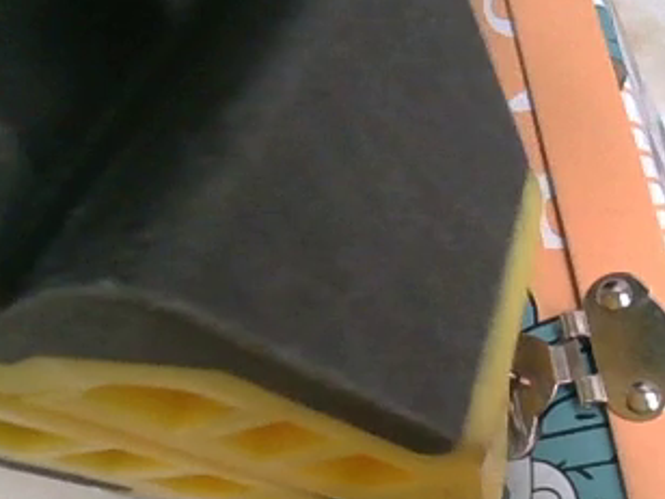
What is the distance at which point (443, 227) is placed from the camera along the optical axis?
71 mm

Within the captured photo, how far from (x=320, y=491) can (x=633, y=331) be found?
0.187ft

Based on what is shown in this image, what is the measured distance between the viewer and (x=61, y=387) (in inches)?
2.36

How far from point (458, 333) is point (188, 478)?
0.125ft

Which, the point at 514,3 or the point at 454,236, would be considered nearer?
the point at 454,236

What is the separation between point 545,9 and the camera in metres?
0.145

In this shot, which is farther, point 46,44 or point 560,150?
point 560,150

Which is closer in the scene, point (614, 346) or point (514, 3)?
point (614, 346)

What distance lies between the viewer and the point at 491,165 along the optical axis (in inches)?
3.19

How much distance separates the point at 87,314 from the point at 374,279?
0.021 m

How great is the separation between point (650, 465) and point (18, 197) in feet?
0.303

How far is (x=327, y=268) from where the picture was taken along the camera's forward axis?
0.057 meters

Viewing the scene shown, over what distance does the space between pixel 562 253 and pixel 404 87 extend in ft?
0.216

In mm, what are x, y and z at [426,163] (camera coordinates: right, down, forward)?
(8, -7, 71)

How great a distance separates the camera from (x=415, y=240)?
6.7 cm

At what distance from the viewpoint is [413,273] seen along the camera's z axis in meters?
0.066

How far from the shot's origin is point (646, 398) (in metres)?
0.114

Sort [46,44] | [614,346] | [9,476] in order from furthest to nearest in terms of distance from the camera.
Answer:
[9,476]
[614,346]
[46,44]

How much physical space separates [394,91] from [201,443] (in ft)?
0.109

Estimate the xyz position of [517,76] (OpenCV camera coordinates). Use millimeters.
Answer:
(30, -28, 142)

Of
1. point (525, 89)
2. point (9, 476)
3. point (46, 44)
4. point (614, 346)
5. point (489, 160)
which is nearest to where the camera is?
point (46, 44)

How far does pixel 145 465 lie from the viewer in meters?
0.083

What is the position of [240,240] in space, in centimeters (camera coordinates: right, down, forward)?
(-0.5, 0.0, 5.2)
